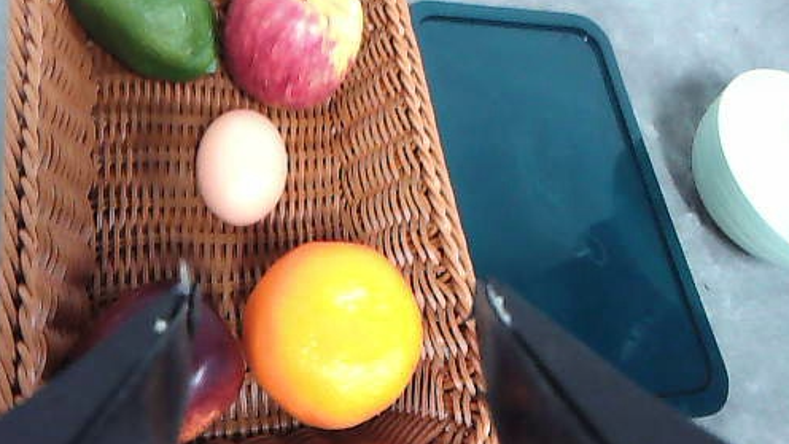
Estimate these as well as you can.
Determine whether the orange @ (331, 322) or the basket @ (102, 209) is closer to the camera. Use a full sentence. Looking at the orange @ (331, 322) and the basket @ (102, 209), what sits nearer the lens is the orange.
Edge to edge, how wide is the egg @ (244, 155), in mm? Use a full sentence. The egg @ (244, 155) has a width of 43mm.
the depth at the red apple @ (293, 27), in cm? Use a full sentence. In this image, the depth of the red apple @ (293, 27) is roughly 34.7cm.
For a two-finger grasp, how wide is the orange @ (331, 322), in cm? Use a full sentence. The span of the orange @ (331, 322) from edge to edge is 7.4cm.
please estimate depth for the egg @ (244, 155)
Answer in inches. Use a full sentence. The distance from the camera to the egg @ (244, 155) is 13.4in.
